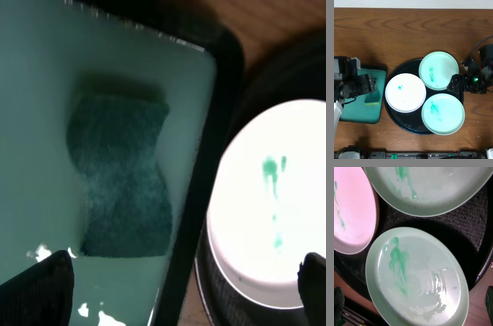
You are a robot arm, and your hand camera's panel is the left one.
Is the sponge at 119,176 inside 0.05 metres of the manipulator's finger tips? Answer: no
